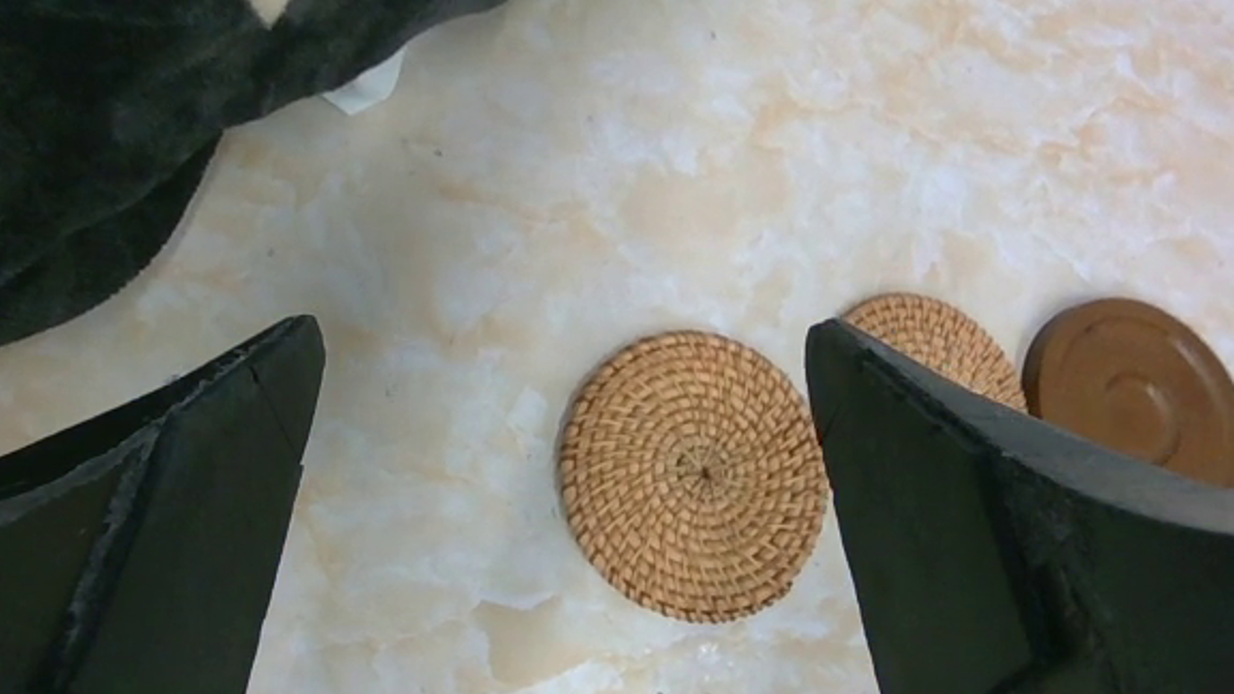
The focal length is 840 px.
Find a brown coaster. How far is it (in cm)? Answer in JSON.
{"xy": [688, 455], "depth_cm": 32.0}
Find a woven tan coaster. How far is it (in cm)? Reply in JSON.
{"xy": [926, 328], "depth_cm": 35.7}
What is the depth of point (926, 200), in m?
0.39
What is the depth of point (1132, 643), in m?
0.06
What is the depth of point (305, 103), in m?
0.34
